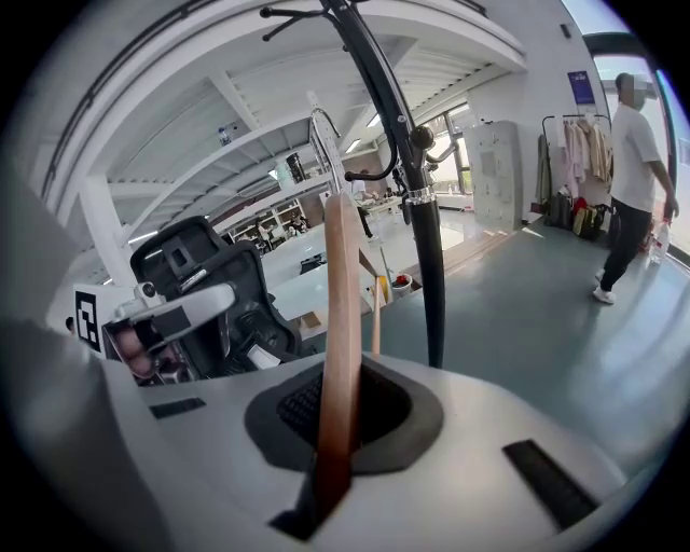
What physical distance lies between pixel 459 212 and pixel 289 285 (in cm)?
424.2

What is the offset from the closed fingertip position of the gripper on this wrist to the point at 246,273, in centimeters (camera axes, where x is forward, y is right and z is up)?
(48.1, -39.0, 5.5)

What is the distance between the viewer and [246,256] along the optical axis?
1.841 feet

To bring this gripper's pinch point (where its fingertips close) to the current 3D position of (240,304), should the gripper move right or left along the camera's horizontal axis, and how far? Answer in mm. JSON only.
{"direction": "left", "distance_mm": 433}

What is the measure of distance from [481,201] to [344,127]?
348.9 centimetres

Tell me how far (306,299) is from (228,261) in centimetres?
96.1

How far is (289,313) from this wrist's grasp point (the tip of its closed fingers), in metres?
1.347

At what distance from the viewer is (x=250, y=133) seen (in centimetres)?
72.1

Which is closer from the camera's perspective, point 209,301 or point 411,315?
point 209,301

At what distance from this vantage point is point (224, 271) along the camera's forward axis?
503mm

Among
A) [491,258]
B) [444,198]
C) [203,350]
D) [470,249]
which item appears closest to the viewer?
[203,350]

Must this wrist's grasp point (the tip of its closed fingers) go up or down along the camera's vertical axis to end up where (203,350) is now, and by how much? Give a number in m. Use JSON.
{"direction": "down", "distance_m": 0.035}

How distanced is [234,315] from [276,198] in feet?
2.348

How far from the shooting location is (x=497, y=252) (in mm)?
1500

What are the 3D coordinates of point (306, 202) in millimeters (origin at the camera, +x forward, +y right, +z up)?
(5164, -1340, 2427)

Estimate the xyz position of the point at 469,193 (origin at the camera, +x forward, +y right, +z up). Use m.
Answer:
(3.158, 2.988, 1.949)

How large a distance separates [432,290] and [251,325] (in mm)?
727

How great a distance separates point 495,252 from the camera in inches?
59.92

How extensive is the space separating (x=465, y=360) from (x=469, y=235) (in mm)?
2406

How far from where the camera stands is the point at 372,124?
2841 mm

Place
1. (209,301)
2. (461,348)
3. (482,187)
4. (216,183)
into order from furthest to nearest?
(482,187)
(216,183)
(461,348)
(209,301)

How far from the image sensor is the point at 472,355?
2.600ft

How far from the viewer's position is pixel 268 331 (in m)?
0.711

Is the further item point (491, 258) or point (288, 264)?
point (491, 258)

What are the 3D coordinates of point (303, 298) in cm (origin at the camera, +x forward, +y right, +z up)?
(142.1, -38.4, -21.8)

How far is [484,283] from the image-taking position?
3.999 ft

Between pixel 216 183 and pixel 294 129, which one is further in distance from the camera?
pixel 216 183
